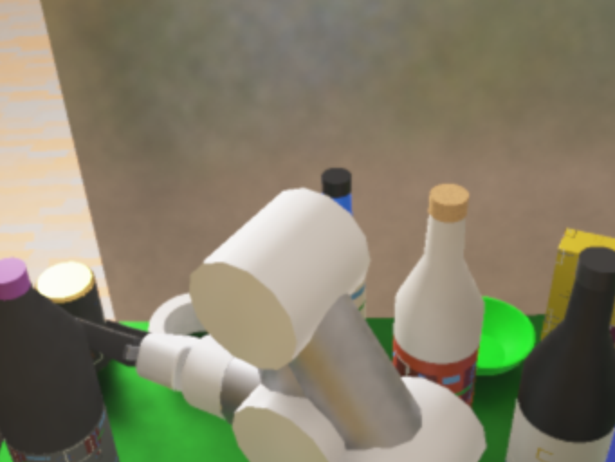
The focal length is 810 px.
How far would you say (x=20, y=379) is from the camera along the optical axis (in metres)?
0.59

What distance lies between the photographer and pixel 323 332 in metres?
0.56

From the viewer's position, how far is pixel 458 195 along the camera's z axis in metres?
0.66

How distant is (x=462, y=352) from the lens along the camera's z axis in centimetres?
71.4

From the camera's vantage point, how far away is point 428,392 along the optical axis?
0.62m

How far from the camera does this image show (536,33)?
1082 mm

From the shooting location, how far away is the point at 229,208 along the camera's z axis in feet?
4.07

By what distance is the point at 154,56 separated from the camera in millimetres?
1091

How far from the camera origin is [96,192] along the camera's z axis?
4.005ft
